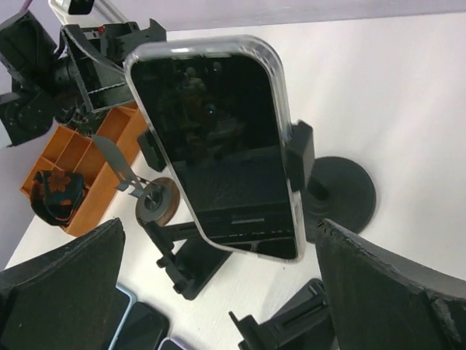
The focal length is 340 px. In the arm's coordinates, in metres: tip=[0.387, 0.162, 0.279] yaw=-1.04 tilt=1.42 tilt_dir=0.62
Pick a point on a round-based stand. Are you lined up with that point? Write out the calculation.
Round-based stand: at (339, 196)
Going straight down, the gripper lands at: (349, 309)
Gap right in the picture ≈ 0.013 m (as if seen from straight overhead; perspective puts the point's pixel left of the landing spot)
Gap up in the picture ≈ 0.122 m
Picture right, in the arm's axes = (cos(yaw), sin(yaw)) = (cos(-1.04), sin(-1.04)) = (0.506, -0.862)
Picture up, in the arm's axes = (-sin(yaw), cos(yaw)) = (0.862, 0.506)
Move = gap right * picture right + gap up * picture up = 0.013 * (0.506, -0.862) + 0.122 * (0.862, 0.506) = (0.112, 0.051) m
Target = tip + move = (0.387, 0.162) + (0.112, 0.051) = (0.499, 0.213) m
Length of the move = sqrt(0.112^2 + 0.051^2) = 0.123 m
Lined up (within 0.02 m)? 0.123 >= 0.02, so no
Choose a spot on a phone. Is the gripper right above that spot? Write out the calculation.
Phone: at (206, 83)
Going straight down, the gripper lands at: (349, 309)
Gap right in the picture ≈ 0.013 m (as if seen from straight overhead; perspective puts the point's pixel left of the landing spot)
Gap up in the picture ≈ 0.052 m
Picture right, in the arm's axes = (cos(yaw), sin(yaw)) = (cos(-1.04), sin(-1.04)) = (0.506, -0.862)
Picture up, in the arm's axes = (-sin(yaw), cos(yaw)) = (0.862, 0.506)
Move = gap right * picture right + gap up * picture up = 0.013 * (0.506, -0.862) + 0.052 * (0.862, 0.506) = (0.051, 0.015) m
Target = tip + move = (0.387, 0.162) + (0.051, 0.015) = (0.438, 0.177) m
Length of the move = sqrt(0.051^2 + 0.015^2) = 0.053 m
Lined up (within 0.02 m)? 0.053 >= 0.02, so no
